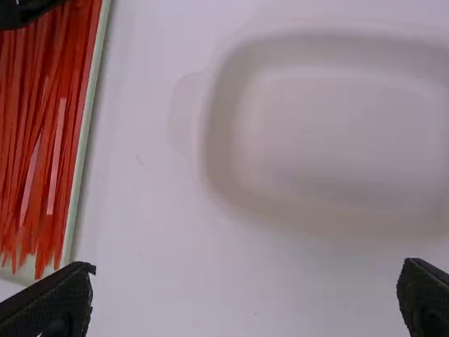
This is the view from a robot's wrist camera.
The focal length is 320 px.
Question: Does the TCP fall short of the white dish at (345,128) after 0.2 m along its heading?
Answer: No

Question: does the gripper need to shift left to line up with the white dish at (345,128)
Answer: No

